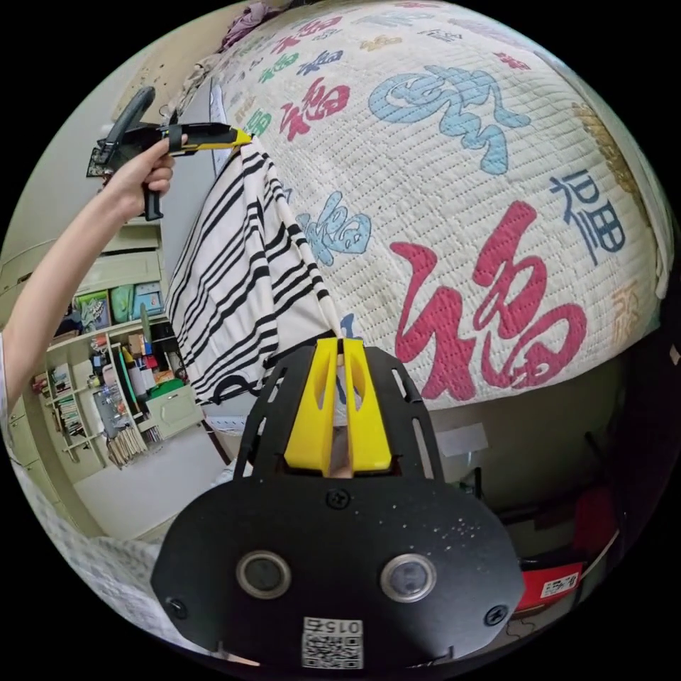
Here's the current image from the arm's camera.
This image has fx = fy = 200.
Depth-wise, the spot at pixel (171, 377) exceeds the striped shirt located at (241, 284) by 144 cm.
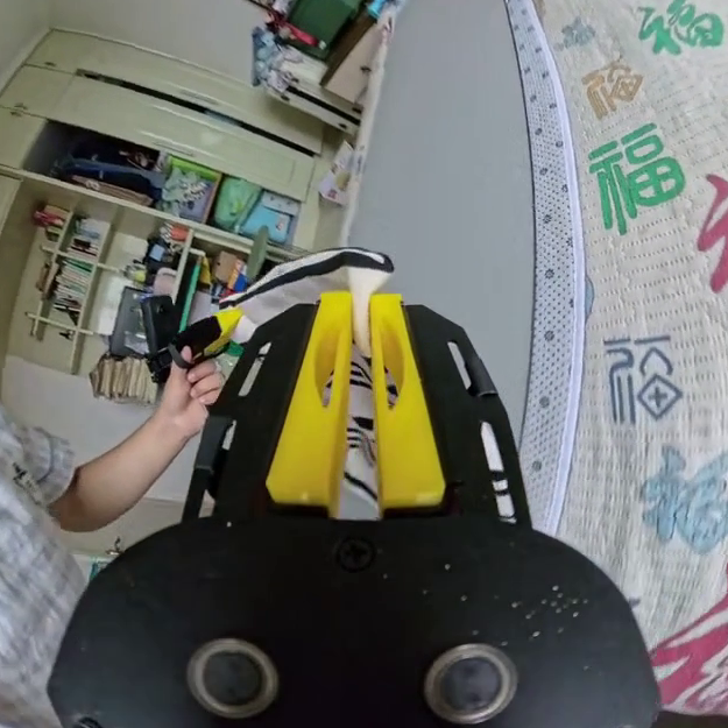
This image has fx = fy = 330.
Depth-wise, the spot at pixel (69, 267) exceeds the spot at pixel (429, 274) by 127 cm.
